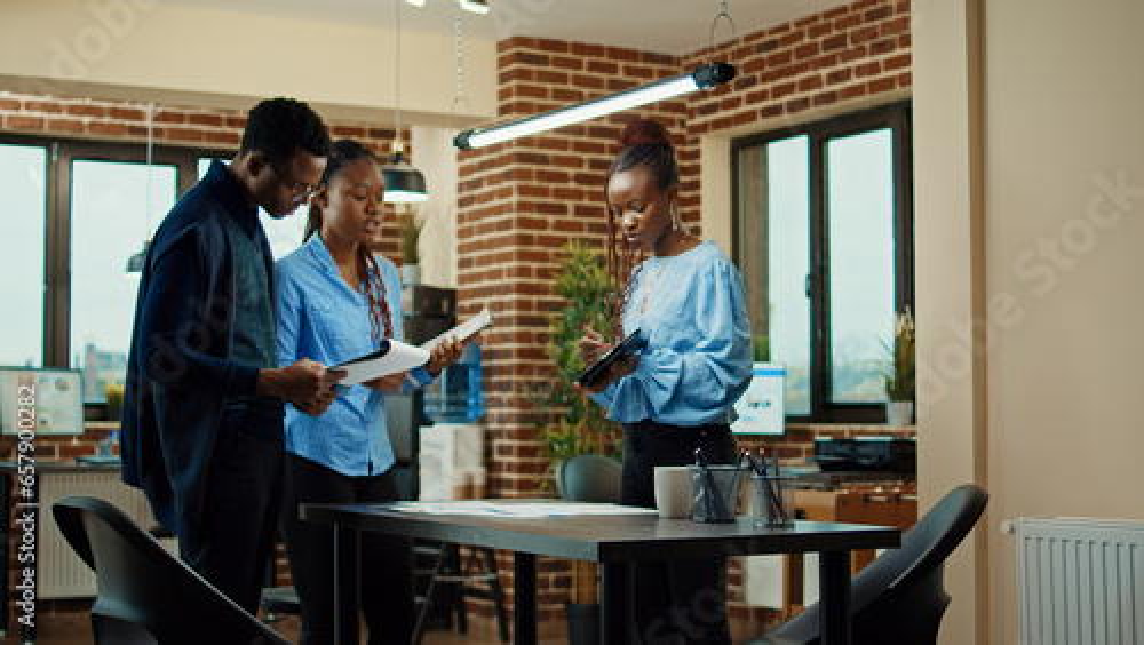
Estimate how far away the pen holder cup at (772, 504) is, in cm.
242.8
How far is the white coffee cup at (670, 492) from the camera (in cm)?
264.1
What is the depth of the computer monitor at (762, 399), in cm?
668.4
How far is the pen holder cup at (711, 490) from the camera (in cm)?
253.3
